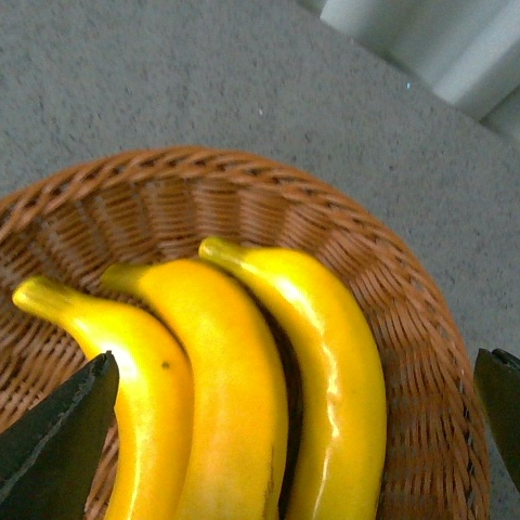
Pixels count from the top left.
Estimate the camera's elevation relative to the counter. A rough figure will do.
246 mm

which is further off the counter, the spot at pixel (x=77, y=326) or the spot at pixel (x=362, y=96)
the spot at pixel (x=77, y=326)

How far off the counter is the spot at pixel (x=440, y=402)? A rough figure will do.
56 mm

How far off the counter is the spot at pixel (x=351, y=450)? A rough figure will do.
47 mm

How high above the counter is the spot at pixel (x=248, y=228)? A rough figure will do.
34 mm

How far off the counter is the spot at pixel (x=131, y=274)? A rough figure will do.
32 mm

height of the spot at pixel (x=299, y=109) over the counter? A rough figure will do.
0 mm

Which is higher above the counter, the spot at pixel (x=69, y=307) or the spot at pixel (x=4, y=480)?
the spot at pixel (x=4, y=480)

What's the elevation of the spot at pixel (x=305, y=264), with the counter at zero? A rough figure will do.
46 mm

